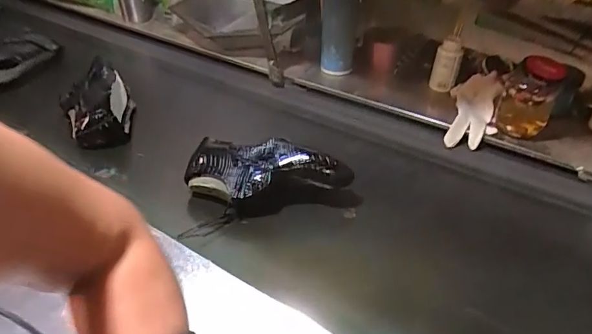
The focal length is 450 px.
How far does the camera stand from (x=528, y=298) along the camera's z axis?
610mm

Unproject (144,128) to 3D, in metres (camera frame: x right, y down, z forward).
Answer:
(-0.396, -0.101, 1.175)

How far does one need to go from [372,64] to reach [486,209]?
17.69 inches

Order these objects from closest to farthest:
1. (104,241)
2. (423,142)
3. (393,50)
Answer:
(104,241) → (423,142) → (393,50)

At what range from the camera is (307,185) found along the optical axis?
674mm

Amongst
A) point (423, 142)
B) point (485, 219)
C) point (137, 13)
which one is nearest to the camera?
point (485, 219)

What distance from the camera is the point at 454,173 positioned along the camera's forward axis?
771 millimetres

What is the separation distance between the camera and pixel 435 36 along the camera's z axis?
98.8 centimetres

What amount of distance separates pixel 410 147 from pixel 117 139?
0.529 meters

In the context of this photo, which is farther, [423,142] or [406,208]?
[423,142]

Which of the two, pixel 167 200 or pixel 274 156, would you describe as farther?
pixel 167 200

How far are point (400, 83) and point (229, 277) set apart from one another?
2.273 ft

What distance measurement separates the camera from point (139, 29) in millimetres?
1139

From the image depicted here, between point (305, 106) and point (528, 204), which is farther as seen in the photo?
point (305, 106)

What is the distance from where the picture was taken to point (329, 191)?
0.681m

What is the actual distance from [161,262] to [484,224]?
52.0cm

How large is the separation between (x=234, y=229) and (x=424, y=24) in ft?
1.982

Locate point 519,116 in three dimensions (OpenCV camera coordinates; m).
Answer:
(0.388, -0.087, 0.780)

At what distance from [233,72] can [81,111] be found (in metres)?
0.359

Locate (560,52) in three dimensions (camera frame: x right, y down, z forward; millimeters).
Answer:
(491, -213, 836)

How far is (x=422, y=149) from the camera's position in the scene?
82.1 centimetres

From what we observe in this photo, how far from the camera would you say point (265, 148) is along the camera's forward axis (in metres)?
0.673

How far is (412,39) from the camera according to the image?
3.314ft
